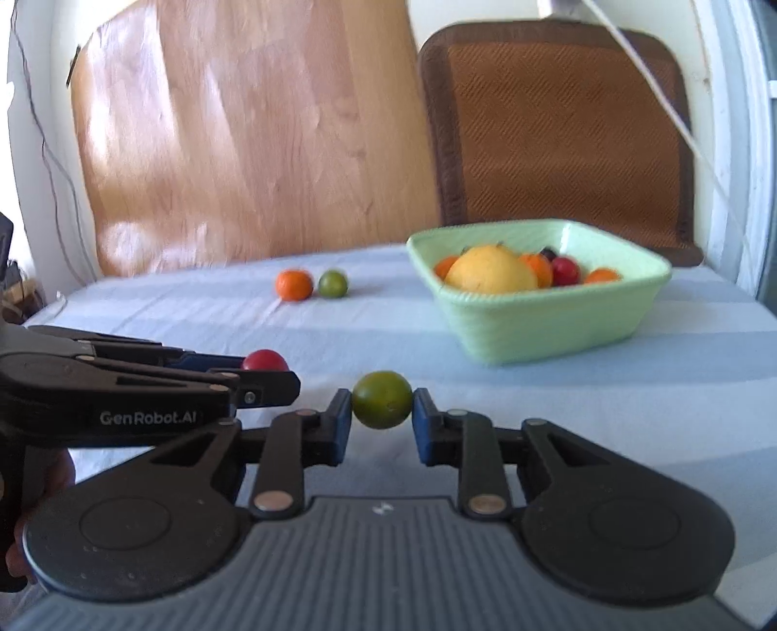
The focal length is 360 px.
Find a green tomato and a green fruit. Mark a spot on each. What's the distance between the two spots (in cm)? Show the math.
Green tomato: at (382, 399), depth ≈ 13.3 cm
Green fruit: at (333, 285), depth ≈ 33.9 cm
Difference across the image ≈ 7.2 cm
Depth difference = 33.9 - 13.3 = 20.6 cm
Distance = sqrt(difference across the image^2 + depth difference^2) = sqrt(7.2^2 + 20.6^2) = 21.8 cm
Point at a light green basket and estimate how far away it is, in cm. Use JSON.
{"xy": [543, 324], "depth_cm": 18.9}
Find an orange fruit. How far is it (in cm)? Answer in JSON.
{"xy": [293, 285], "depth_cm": 34.6}
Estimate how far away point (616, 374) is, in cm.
18.4
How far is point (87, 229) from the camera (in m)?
0.652
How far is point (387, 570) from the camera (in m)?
0.042
